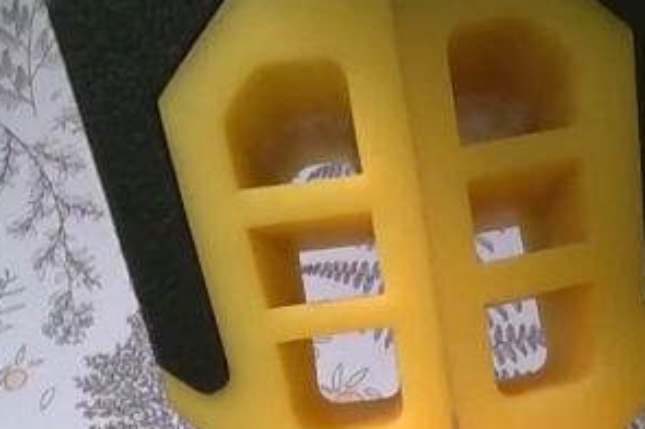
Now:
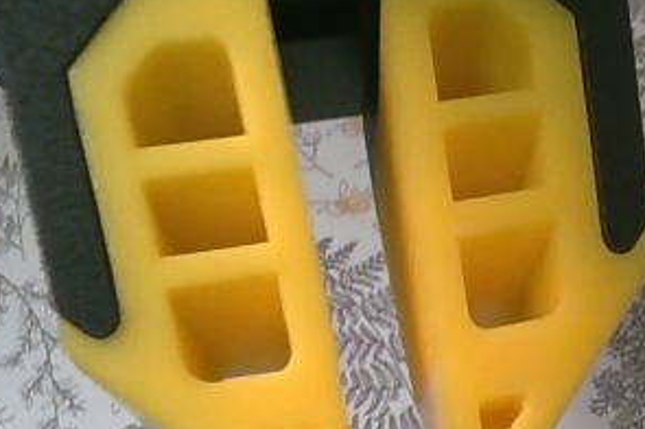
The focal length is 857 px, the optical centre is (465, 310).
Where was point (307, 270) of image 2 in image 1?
moved
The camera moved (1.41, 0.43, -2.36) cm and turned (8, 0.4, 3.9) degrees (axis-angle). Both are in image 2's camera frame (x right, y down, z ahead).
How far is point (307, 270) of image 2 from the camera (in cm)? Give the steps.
Match in image 1: it moved, so can't triangulate
Depth by eye ≈ 8.7 cm
